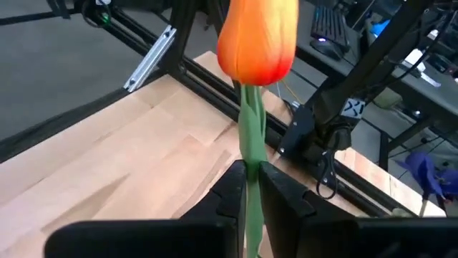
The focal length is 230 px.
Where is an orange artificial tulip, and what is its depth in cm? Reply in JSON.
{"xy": [256, 40], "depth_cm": 8.3}
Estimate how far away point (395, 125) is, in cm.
280.2
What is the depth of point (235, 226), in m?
0.06
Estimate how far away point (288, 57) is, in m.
0.09
